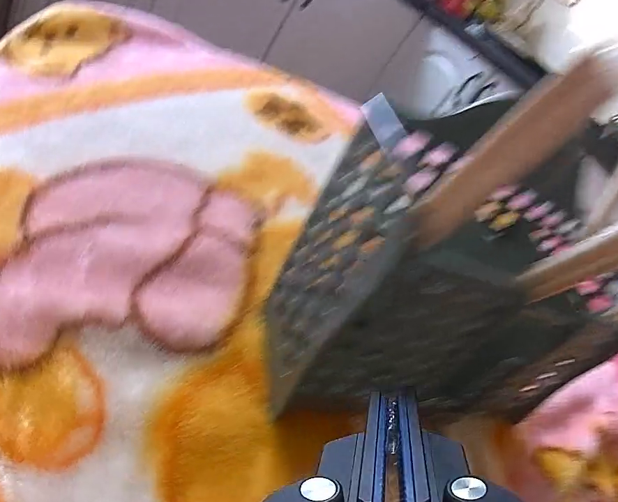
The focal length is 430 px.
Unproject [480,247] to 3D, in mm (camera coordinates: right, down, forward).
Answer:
(73, -3, 173)

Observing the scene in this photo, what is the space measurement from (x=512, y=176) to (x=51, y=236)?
8.12 inches

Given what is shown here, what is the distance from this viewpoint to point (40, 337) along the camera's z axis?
155 mm

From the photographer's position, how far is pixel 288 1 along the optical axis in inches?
45.67

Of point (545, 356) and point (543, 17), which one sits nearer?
point (545, 356)

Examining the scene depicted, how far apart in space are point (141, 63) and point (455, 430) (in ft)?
1.334

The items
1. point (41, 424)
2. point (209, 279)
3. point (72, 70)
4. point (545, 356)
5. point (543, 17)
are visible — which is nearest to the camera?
point (41, 424)

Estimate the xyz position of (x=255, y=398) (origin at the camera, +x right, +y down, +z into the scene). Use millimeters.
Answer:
(-25, 65, 183)

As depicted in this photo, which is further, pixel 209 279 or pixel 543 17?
pixel 543 17

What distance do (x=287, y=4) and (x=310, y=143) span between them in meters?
1.021

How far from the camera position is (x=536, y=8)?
4.842 ft

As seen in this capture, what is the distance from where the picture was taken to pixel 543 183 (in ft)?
0.650

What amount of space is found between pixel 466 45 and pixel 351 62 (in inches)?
16.11

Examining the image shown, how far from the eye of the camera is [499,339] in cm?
17.2

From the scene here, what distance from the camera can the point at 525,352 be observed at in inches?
6.98

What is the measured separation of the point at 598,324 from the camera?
0.169m

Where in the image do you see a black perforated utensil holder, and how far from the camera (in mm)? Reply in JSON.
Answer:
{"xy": [386, 293], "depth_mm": 131}

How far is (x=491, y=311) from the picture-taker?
147 millimetres
